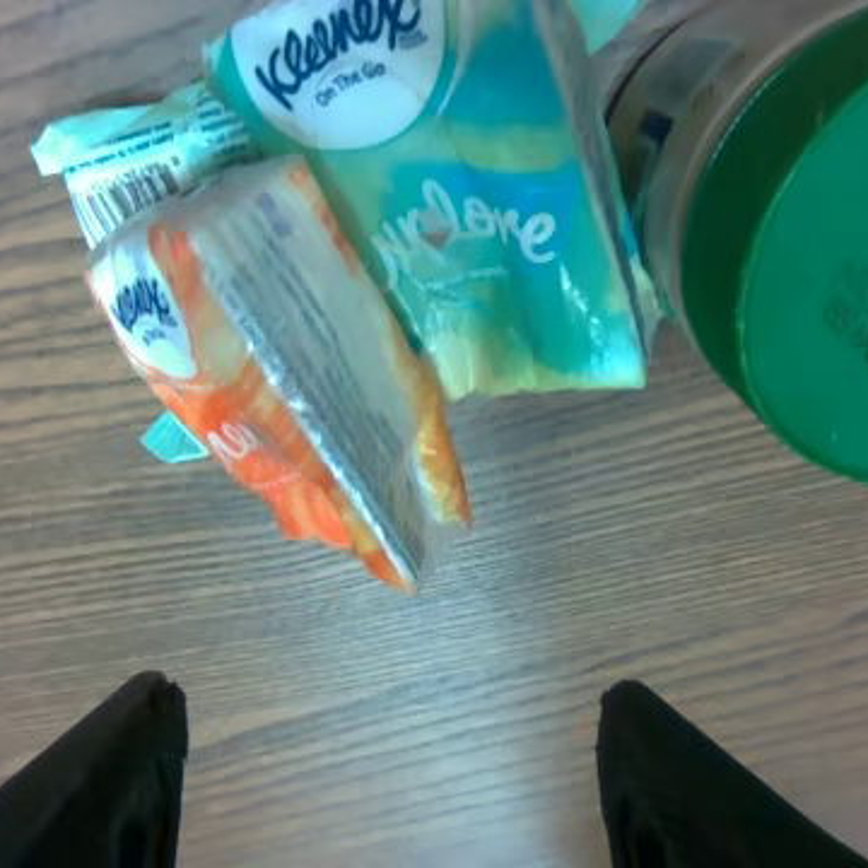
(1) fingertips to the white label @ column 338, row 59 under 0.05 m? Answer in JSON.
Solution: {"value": false}
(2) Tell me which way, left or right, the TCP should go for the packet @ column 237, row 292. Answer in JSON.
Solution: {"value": "left"}
